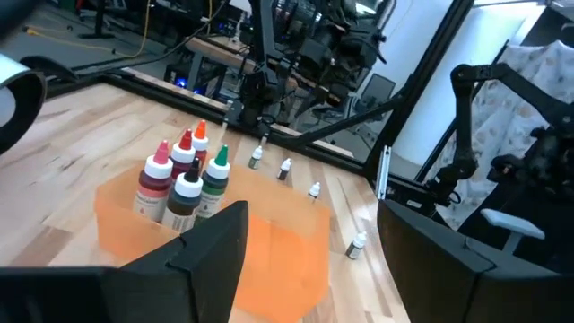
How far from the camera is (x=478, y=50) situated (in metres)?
3.134

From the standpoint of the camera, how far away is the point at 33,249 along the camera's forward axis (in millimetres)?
290

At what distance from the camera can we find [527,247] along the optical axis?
4.354 ft

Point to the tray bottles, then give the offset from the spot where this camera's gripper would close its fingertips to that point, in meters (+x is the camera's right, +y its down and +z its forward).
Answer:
(184,182), offset (-0.124, 0.001, 0.204)

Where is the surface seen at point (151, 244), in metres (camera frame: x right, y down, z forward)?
(-0.145, 0.084, 0.304)

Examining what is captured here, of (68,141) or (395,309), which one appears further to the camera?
(68,141)

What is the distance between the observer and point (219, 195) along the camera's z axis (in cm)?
38.6

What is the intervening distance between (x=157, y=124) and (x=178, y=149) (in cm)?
33.8

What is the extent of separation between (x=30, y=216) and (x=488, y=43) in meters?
3.886

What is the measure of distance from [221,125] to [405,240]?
2.480ft

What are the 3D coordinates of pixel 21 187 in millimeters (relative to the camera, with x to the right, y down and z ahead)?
(-327, 29, 351)

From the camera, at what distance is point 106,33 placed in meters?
4.269

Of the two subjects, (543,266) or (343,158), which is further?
(543,266)

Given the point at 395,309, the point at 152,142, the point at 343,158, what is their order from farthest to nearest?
the point at 343,158, the point at 152,142, the point at 395,309

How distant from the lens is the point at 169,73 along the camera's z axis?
313.3cm

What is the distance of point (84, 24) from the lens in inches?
170.12

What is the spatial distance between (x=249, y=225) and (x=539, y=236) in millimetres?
1374

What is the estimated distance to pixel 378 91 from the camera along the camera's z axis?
433.9cm
